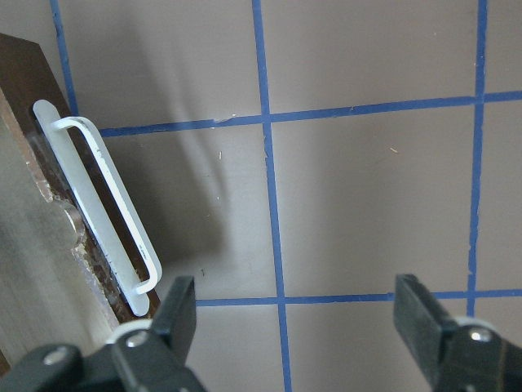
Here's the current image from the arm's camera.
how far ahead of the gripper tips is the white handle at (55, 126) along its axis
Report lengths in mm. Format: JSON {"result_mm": 165}
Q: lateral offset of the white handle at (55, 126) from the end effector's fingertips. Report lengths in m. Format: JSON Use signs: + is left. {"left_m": 0.190}
